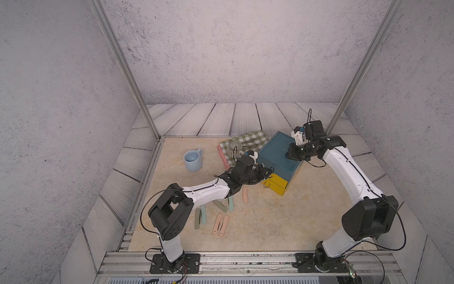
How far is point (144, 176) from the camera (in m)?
1.088
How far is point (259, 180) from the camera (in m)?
0.753
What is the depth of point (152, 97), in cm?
104.8
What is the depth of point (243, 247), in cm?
79.3
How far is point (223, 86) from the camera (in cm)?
100.4
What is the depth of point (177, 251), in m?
0.620
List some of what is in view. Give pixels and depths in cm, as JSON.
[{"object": "sage green folding knife", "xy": [198, 211], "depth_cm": 89.2}, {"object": "teal drawer cabinet box", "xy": [276, 150], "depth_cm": 86.8}, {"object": "aluminium base rail", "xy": [375, 263], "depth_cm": 76.0}]
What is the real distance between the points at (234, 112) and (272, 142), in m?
0.357
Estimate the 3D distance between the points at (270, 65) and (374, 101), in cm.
52.8
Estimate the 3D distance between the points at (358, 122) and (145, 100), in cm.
121.1
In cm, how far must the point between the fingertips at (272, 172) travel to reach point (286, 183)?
9.1
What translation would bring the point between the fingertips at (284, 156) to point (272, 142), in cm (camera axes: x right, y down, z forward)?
-4.3, -6.8, 6.6
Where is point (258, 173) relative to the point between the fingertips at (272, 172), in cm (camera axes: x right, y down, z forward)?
-7.3, -0.3, -7.5
